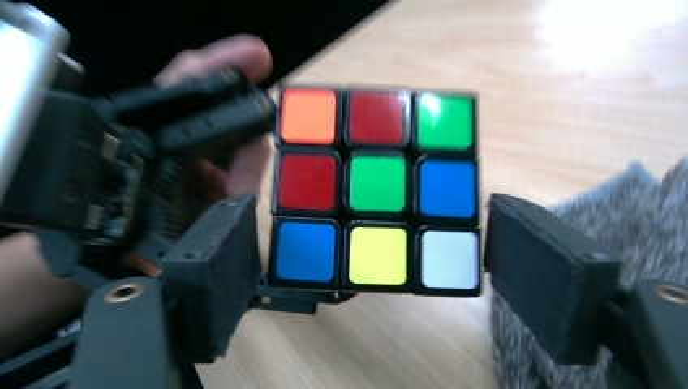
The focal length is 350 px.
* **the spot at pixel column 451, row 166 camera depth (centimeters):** 11.2
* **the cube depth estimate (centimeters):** 11.3
